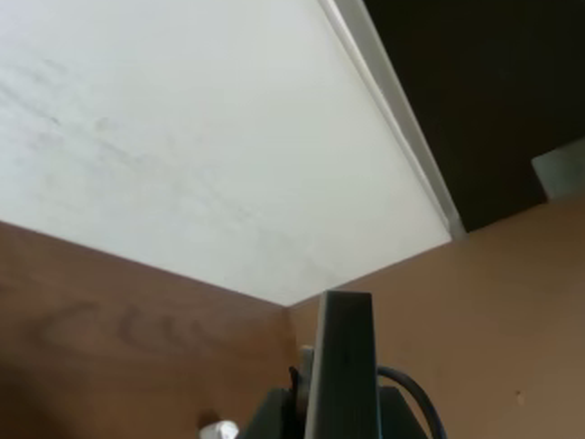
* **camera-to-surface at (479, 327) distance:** 40.4 inches
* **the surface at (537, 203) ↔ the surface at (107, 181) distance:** 31.1 inches
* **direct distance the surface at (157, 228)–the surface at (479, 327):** 24.6 inches
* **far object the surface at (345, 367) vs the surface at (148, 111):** the surface at (148, 111)
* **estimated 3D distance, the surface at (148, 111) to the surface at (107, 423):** 12.4 inches
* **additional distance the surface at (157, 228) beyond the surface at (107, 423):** 3.6 inches
